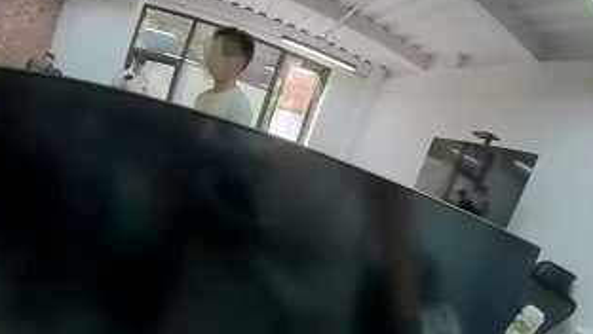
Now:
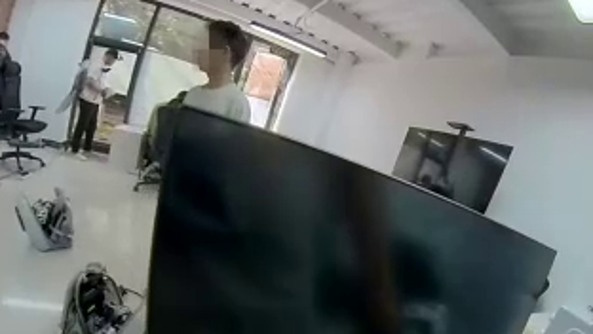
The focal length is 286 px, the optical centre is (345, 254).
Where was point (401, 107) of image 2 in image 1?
[431, 119]
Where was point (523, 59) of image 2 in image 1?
[552, 65]
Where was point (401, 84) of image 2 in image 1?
[430, 96]
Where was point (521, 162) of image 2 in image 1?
[548, 171]
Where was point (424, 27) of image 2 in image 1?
[451, 36]
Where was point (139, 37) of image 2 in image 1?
[179, 50]
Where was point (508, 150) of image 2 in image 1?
[533, 159]
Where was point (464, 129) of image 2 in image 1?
[489, 139]
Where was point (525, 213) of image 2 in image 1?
[548, 226]
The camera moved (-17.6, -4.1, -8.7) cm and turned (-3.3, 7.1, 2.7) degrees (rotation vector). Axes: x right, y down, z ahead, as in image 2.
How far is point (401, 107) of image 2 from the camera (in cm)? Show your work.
Match in image 1: (431, 119)
Lens distortion: too large to triangulate
Depth ≈ 352.5 cm
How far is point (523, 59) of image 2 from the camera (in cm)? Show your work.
Match in image 1: (552, 65)
Lens distortion: too large to triangulate
Depth ≈ 218.1 cm
